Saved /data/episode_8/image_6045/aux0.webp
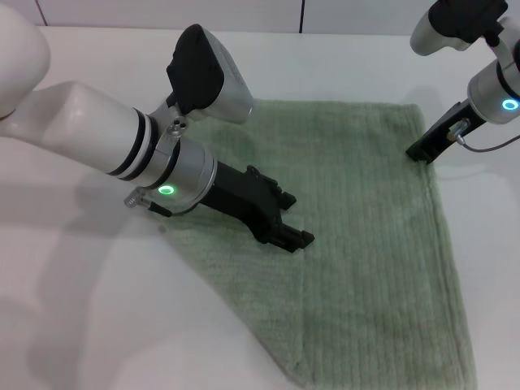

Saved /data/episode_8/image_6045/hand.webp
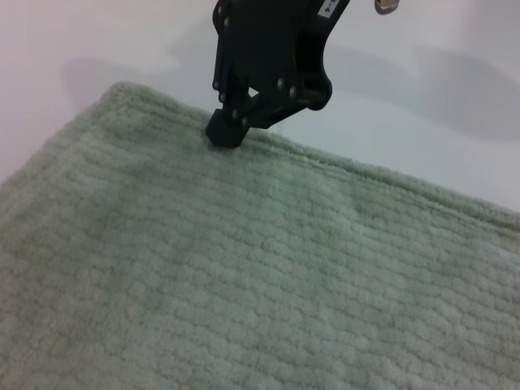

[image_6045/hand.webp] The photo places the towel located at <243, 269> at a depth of 9.8 inches.
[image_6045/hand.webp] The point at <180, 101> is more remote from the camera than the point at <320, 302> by 4.0 inches.
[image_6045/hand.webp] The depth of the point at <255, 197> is 11.2 inches.
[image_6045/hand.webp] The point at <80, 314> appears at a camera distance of 8.7 inches.
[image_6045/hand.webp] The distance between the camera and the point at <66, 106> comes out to 12.7 inches.
